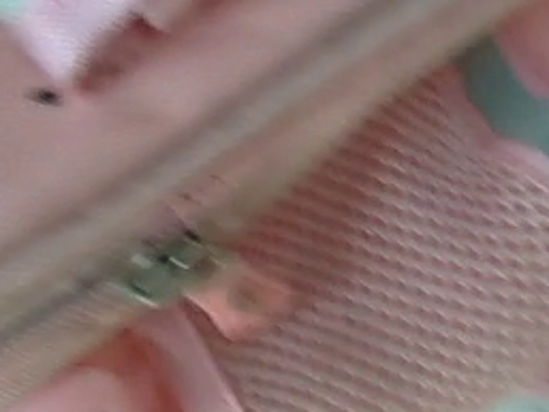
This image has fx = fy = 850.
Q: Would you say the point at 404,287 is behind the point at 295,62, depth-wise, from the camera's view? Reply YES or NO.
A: YES
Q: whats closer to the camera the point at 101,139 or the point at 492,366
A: point at 101,139
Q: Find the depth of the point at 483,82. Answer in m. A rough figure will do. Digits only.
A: 0.14
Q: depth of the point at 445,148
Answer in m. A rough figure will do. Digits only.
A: 0.14
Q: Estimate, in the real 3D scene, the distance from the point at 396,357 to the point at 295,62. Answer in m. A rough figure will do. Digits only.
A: 0.05
